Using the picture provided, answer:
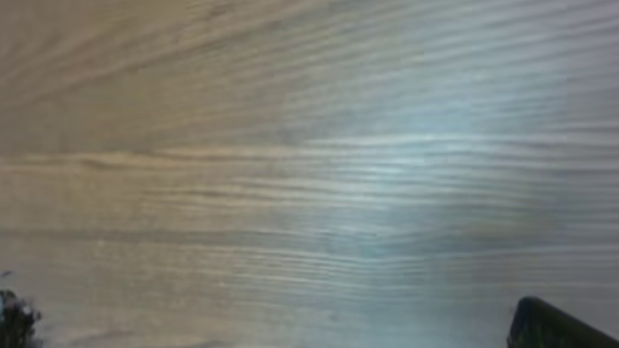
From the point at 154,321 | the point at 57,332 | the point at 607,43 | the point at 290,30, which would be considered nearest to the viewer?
the point at 607,43

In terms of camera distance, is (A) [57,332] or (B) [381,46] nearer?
(B) [381,46]

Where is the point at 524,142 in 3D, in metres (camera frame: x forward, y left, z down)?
(0.342, -0.148, -0.023)

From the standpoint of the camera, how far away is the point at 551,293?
0.339 metres

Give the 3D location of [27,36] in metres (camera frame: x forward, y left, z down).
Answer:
(0.469, 0.290, -0.141)

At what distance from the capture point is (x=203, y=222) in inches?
16.25

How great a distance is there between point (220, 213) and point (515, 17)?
0.271m

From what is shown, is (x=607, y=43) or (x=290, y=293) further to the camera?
(x=290, y=293)

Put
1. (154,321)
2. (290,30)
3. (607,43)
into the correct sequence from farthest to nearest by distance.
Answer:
1. (154,321)
2. (290,30)
3. (607,43)

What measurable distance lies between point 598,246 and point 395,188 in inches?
5.34

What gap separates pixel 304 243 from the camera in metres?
0.388

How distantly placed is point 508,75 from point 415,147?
3.18 inches

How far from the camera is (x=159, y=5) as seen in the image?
0.423 metres

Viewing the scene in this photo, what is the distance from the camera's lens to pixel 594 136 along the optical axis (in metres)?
0.330

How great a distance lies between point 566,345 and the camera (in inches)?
3.23

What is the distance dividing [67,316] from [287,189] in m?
0.256

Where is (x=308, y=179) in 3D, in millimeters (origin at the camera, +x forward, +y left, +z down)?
(386, 1, 4)

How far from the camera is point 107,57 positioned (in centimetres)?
44.0

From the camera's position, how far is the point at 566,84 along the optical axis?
33.4 cm

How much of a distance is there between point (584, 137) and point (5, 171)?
20.41 inches

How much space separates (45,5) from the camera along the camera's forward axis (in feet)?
1.513

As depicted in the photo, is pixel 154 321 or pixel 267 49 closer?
pixel 267 49

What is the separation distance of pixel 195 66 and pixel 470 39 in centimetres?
22.5
